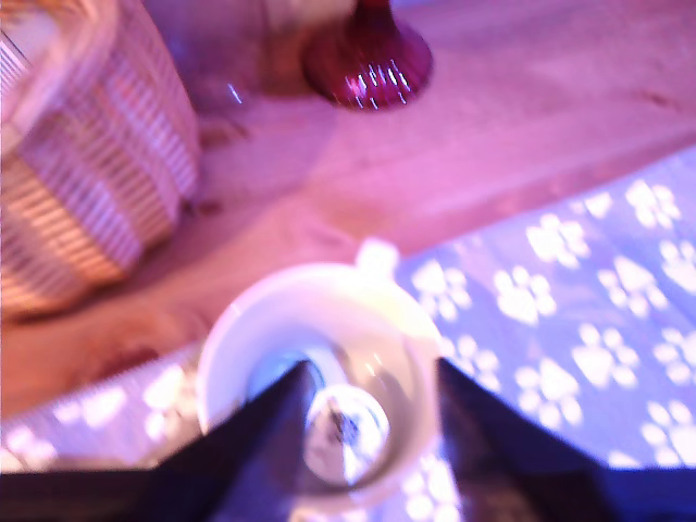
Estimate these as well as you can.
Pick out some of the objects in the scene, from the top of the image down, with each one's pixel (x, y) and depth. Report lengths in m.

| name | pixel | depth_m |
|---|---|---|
| red glass vase | [371, 60] | 0.321 |
| wicker basket | [100, 148] | 0.188 |
| blue paw print cloth | [578, 313] | 0.260 |
| white mug | [356, 325] | 0.197 |

